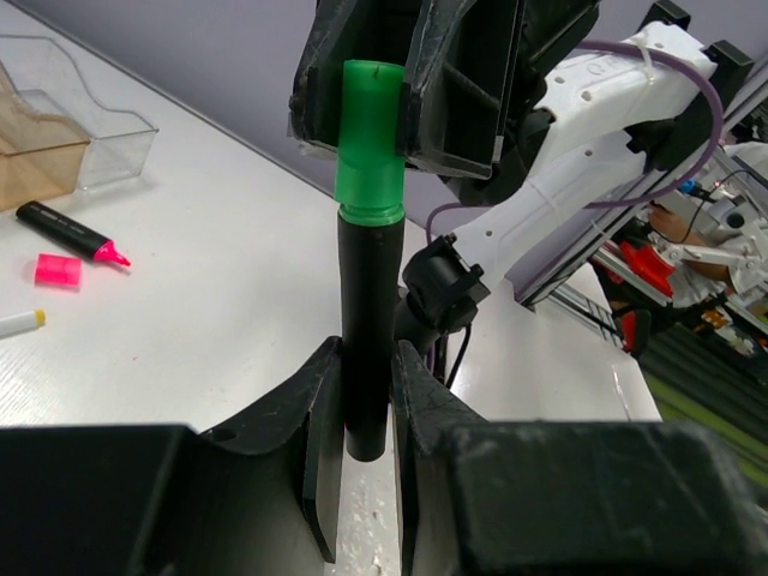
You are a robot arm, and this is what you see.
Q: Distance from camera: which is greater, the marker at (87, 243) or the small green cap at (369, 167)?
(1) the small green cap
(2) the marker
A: (2) the marker
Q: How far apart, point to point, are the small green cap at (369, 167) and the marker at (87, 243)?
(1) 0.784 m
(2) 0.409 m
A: (2) 0.409 m
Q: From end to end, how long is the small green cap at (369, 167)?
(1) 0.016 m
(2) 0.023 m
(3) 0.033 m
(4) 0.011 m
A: (3) 0.033 m
